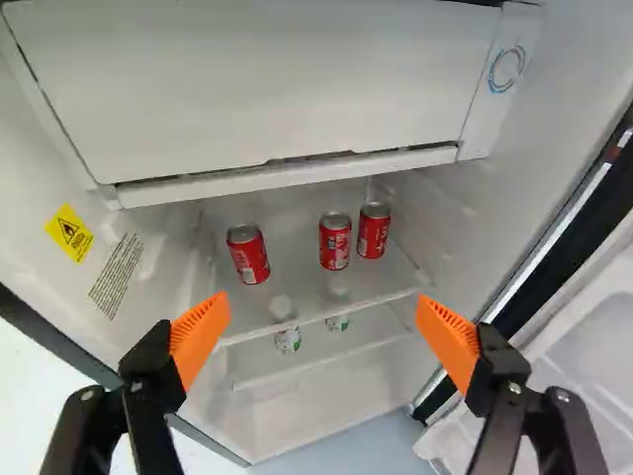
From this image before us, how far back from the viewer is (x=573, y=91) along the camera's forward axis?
192 mm

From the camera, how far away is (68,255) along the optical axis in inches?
5.76

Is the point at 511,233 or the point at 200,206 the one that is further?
the point at 200,206

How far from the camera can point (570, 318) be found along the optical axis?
198 mm

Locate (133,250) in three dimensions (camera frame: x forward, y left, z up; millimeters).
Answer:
(218, 181, -2)

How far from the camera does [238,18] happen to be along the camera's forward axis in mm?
139

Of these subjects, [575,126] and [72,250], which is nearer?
[72,250]

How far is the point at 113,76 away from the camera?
0.14 m

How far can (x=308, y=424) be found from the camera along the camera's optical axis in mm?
577

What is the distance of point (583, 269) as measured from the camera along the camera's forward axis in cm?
22.2

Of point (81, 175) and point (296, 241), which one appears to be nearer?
point (81, 175)

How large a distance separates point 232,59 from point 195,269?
11.53 inches

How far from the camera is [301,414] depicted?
1.935 ft

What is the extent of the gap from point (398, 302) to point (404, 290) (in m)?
0.13

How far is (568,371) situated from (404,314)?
32.6cm

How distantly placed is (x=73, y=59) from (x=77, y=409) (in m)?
0.18

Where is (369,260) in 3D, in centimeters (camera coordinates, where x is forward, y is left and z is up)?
(49.8, -9.1, -2.7)
